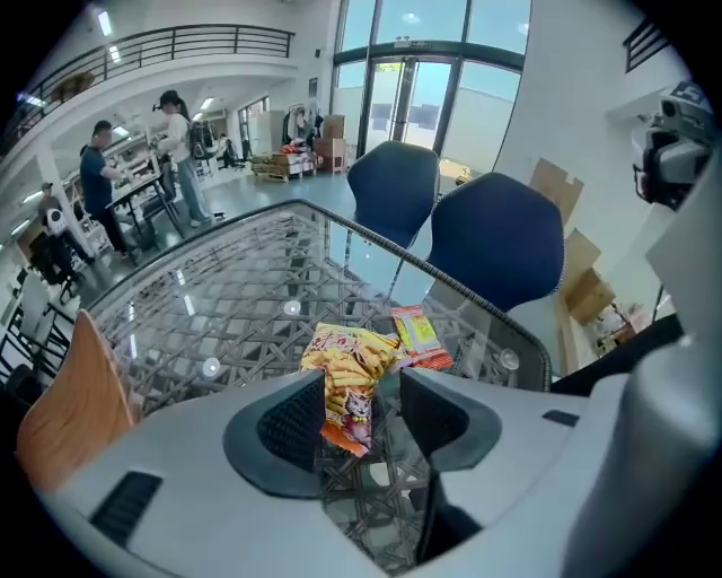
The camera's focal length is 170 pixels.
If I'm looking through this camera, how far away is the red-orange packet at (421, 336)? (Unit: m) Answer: 0.174 meters
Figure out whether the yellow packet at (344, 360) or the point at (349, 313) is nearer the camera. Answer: the yellow packet at (344, 360)
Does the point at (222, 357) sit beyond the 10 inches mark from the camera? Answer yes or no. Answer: no
